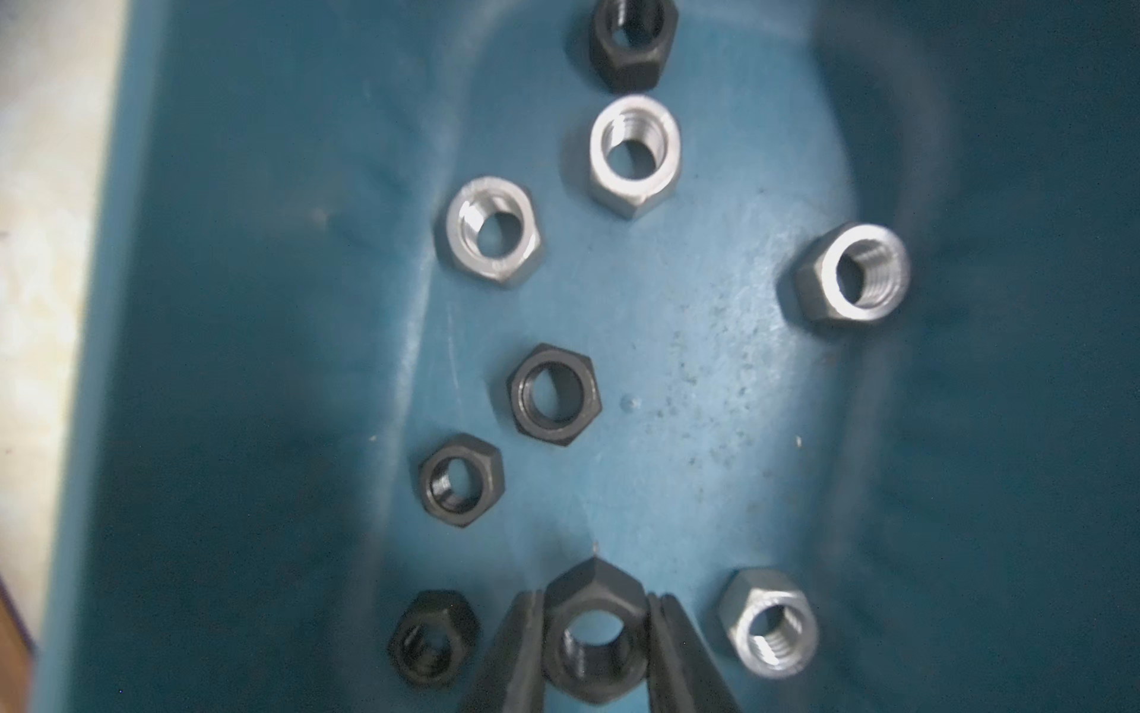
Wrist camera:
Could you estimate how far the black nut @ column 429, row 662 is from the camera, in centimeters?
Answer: 11.3
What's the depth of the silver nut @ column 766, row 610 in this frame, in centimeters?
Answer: 11.6
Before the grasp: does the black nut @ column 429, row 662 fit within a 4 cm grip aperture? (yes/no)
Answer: yes
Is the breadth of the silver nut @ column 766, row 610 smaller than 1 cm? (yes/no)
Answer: no
